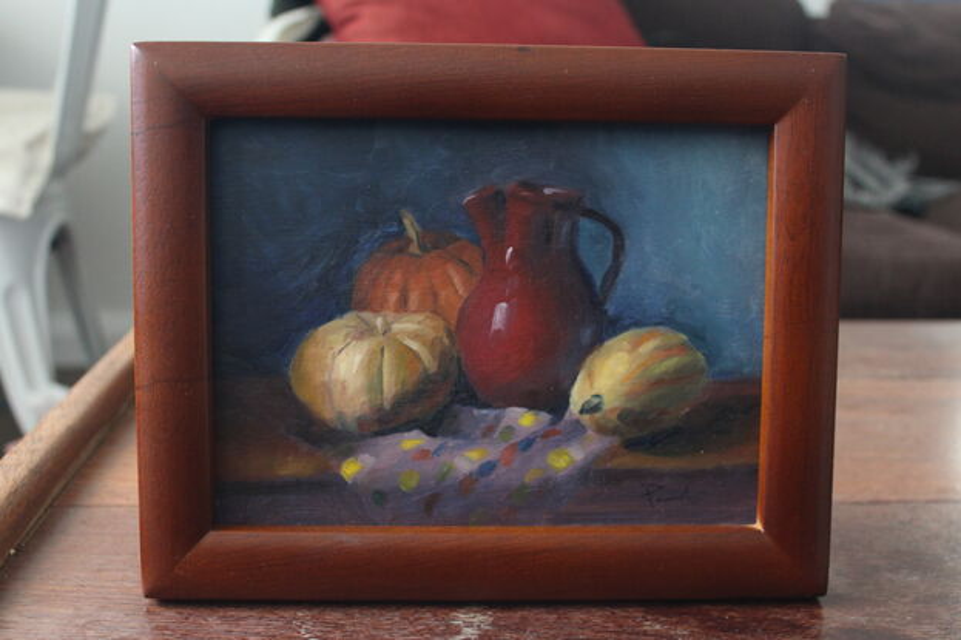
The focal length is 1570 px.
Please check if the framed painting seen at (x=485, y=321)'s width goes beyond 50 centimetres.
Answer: no
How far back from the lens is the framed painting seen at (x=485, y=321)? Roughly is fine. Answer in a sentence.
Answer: Relative to the camera, the framed painting seen at (x=485, y=321) sits at a depth of 51 centimetres.
